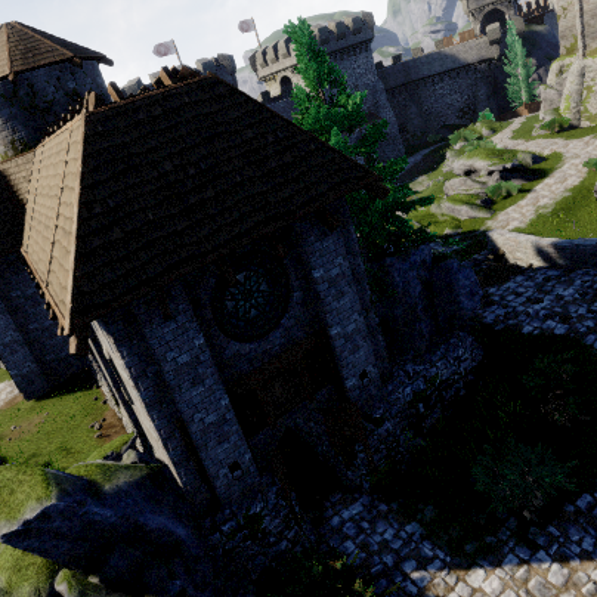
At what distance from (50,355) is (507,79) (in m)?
55.8

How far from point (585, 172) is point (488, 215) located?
20.4 ft

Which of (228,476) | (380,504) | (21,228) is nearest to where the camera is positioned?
(228,476)

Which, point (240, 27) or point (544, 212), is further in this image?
point (240, 27)

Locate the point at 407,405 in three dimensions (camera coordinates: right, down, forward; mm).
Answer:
(2731, 2710, 12780)

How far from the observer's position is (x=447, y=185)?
3249 centimetres

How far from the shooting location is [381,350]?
40.9 feet

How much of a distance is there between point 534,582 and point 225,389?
7185mm

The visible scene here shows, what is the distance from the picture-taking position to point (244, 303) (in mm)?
10311

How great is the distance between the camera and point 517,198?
28186 mm

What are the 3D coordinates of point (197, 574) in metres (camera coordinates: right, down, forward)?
(-2.04, 5.36, 9.50)

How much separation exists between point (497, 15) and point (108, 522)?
7297cm

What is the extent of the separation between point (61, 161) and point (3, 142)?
31.2ft

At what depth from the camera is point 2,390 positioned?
20.9 metres

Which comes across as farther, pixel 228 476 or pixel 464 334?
pixel 464 334

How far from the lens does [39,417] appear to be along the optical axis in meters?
17.3

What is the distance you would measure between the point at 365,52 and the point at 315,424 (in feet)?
178

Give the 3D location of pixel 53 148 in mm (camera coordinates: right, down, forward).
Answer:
(-6758, -4152, 12180)

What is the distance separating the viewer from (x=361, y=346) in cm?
1174

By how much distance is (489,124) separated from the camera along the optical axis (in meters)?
48.4

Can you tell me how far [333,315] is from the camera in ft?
36.2

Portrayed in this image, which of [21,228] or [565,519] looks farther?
[21,228]

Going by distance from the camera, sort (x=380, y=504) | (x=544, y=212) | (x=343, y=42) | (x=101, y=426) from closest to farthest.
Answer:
(x=380, y=504) → (x=101, y=426) → (x=544, y=212) → (x=343, y=42)
